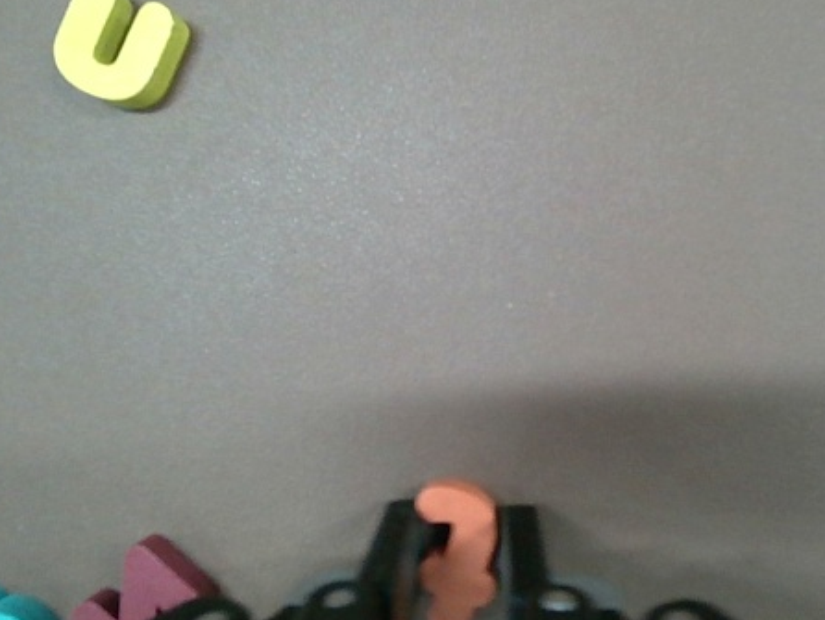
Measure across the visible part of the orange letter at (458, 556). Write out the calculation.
True span: about 1.4 cm
Endpoints: (425, 559), (494, 553)
Span in the image = sqrt((494 - 425)^2 + (559 - 553)^2) = 69 px
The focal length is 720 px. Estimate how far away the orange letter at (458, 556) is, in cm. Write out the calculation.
Distance from the camera = focal length * true span / span in the image = 720 * 1.4 / 69 = 14.6 cm
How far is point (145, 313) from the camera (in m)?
0.163
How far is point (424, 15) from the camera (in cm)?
16.3
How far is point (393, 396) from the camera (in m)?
0.160
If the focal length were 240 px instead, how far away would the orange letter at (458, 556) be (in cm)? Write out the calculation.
Distance from the camera = focal length * true span / span in the image = 240 * 1.4 / 69 = 4.9 cm
